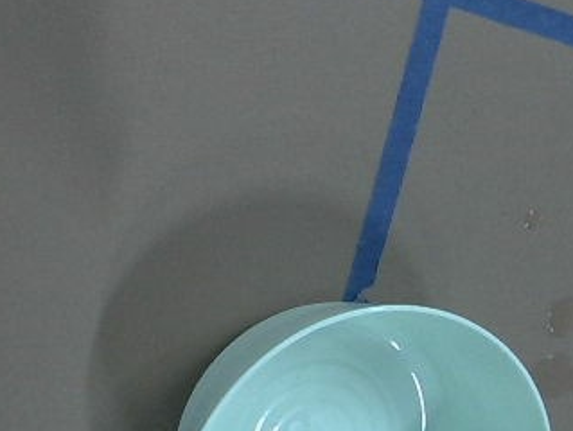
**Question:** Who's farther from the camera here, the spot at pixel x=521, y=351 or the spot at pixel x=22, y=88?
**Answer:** the spot at pixel x=521, y=351

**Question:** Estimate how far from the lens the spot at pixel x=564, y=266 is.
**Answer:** 30.6cm

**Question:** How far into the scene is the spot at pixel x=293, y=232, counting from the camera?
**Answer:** 26.6cm

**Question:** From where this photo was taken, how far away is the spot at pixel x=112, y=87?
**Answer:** 23.8cm

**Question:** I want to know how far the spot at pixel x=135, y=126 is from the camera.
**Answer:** 24.3cm

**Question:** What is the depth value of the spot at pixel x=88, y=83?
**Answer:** 23.6cm

